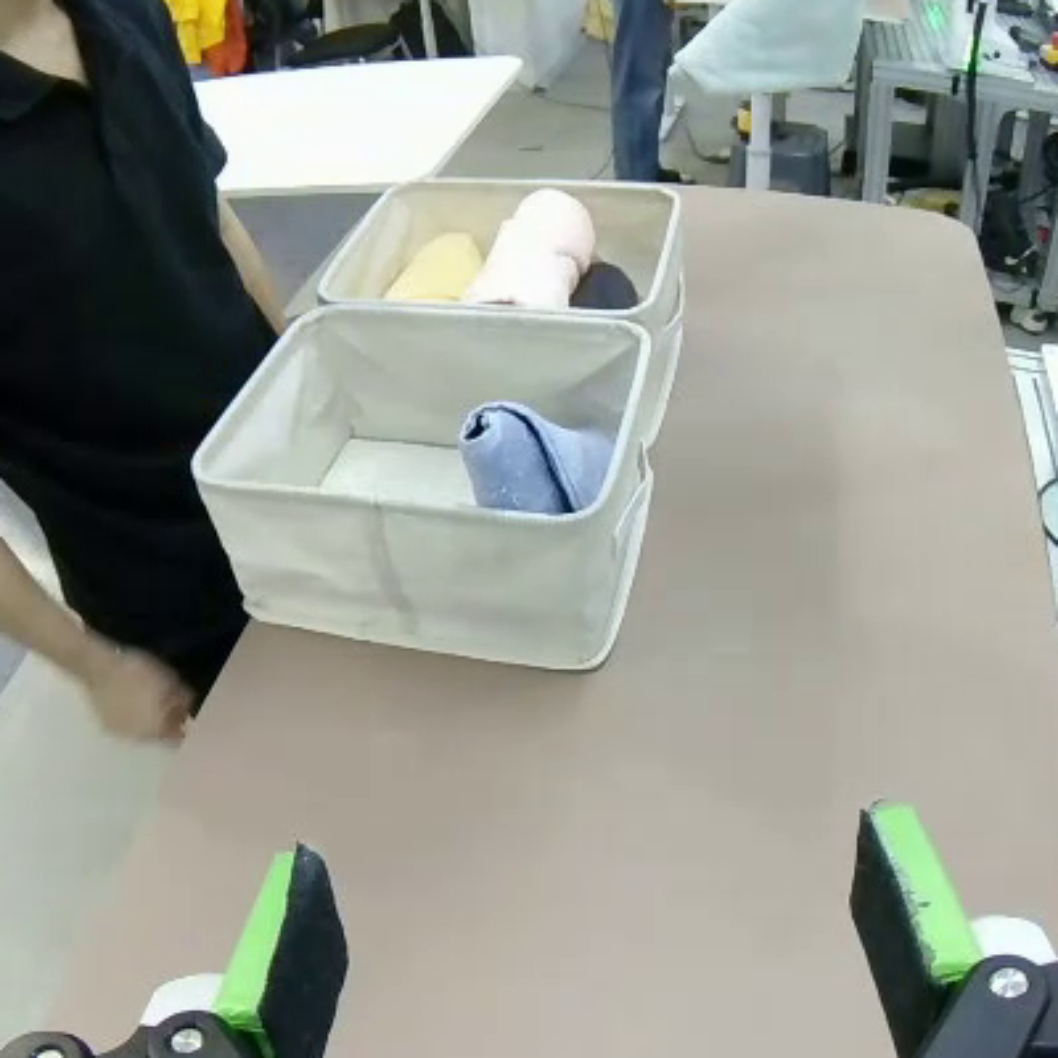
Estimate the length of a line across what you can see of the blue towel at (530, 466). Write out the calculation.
Real size ≈ 5.8 cm
Opposite edges: (516, 512), (544, 421)
Apparent size = √((544 − 516)² + (512 − 421)²) = 95 px
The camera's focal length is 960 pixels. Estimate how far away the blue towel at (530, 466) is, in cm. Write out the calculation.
Distance from the camera = focal length × real size / apparent size = 960 × 5.8 / 95 = 58.6 cm
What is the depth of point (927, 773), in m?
0.562
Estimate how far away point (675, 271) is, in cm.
77.6
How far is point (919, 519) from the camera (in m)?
0.707
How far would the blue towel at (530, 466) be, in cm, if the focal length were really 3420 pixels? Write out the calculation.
Distance from the camera = focal length × real size / apparent size = 3420 × 5.8 / 95 = 208.8 cm
